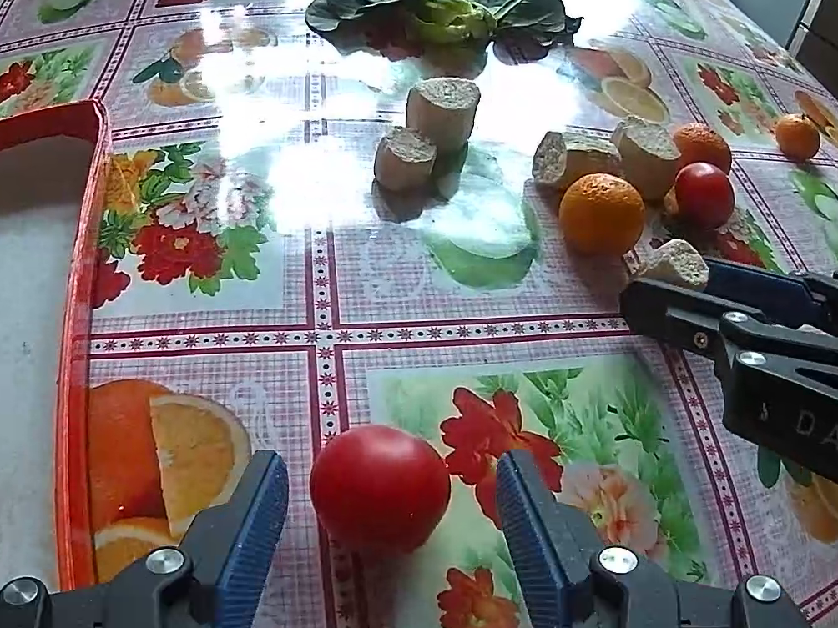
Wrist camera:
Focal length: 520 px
To keep a tool well away from the red tomato at (381, 487), on which side of the yellow fruit at (603, 216) should it wait, left or right in the image?
right
Switching this landscape shot to portrait by rotating it 90 degrees to the right, is the red tomato at (381, 487) below or above the yellow fruit at (603, 216)?
above
If the rule is 'grab the yellow fruit at (603, 216) unless it is farther from the camera than the red tomato at (381, 487)', should the yellow fruit at (603, 216) be grabbed?
no
